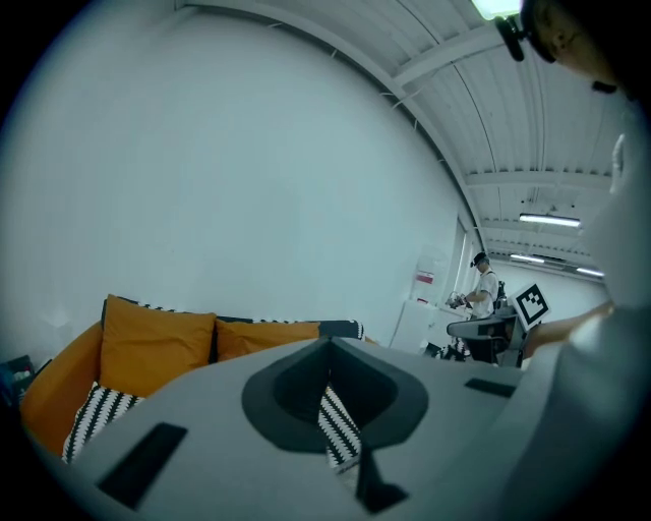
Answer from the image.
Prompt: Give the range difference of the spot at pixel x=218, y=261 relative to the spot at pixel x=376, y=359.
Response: 57.1 cm

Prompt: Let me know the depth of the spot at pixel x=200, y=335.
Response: 49.1 cm

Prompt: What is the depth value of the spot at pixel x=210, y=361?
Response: 51.2 cm

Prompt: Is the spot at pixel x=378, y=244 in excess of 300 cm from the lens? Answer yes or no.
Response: no

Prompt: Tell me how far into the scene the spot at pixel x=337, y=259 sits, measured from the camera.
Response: 98.4 cm

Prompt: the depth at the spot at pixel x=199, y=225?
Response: 58.0 cm

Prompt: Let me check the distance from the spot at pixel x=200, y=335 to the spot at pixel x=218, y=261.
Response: 34.2 cm

